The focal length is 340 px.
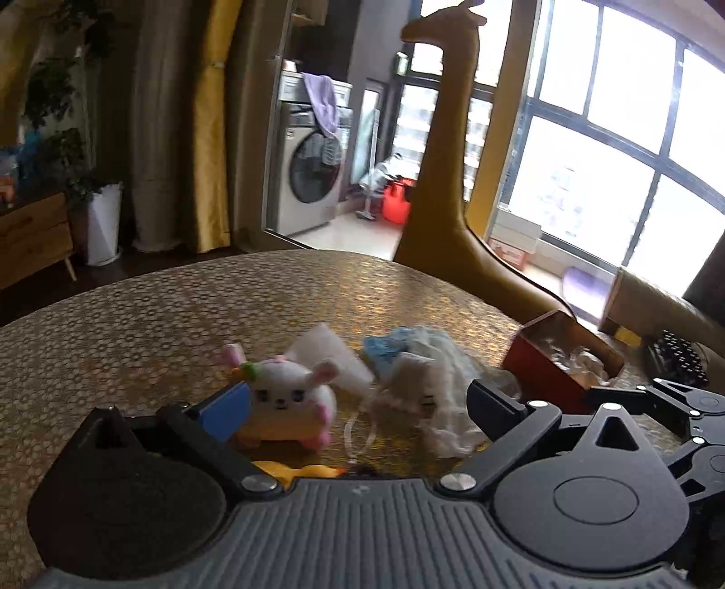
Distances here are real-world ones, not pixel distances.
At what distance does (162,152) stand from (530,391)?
5.643 ft

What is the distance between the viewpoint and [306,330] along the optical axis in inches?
20.26

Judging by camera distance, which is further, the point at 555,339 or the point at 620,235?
the point at 620,235

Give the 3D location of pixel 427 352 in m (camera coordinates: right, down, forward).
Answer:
(0.091, 0.068, 0.437)

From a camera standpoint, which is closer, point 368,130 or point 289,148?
point 289,148

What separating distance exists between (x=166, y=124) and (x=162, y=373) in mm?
1436

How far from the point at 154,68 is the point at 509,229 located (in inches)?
93.42

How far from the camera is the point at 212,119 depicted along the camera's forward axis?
4.292 ft

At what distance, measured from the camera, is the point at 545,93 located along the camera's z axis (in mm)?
1872

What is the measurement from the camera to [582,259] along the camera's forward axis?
85.47 inches

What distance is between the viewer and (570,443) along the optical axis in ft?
0.251

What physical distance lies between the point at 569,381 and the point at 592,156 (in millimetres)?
2356

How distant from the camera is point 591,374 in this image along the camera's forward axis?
1.442ft

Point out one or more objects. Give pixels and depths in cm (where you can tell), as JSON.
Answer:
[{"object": "red open box", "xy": [544, 372], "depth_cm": 44.1}, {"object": "white plush bunny", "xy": [290, 401], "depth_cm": 30.3}, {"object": "gold patterned table", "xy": [181, 317], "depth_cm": 48.6}, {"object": "white mesh pouch", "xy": [332, 354]}]

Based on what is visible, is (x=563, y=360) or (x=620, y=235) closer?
(x=563, y=360)

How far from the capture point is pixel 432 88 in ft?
7.665

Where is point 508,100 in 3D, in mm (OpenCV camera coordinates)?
(483, -647, 877)

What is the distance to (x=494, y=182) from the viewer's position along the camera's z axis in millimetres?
1026
